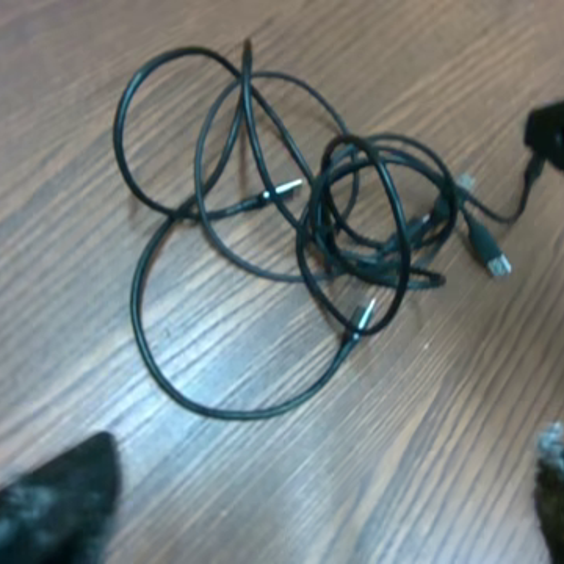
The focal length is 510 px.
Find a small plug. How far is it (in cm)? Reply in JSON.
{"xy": [481, 240], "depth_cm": 35.4}
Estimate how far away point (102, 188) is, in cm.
32.1
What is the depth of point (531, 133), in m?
0.209
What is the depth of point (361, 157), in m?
0.346
